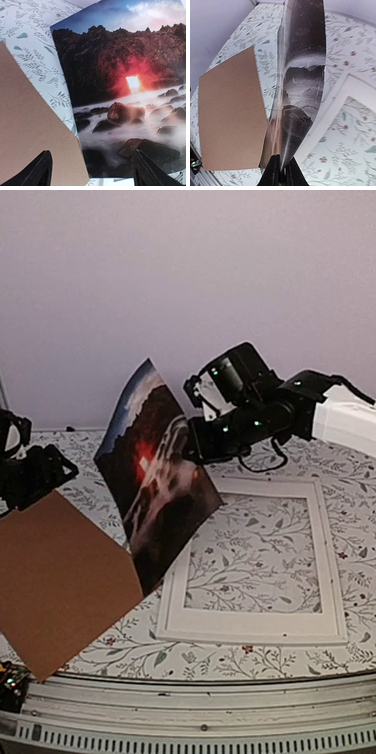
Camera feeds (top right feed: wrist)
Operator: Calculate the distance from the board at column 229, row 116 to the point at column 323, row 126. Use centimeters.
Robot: 28.8 cm
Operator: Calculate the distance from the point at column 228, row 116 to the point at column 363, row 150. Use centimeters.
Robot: 40.1 cm
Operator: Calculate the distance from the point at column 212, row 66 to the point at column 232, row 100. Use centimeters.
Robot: 22.1 cm
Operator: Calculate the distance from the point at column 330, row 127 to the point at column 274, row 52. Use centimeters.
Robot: 28.4 cm
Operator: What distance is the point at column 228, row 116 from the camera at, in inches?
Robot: 15.7 in
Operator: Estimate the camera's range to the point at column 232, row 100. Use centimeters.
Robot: 41.1 cm
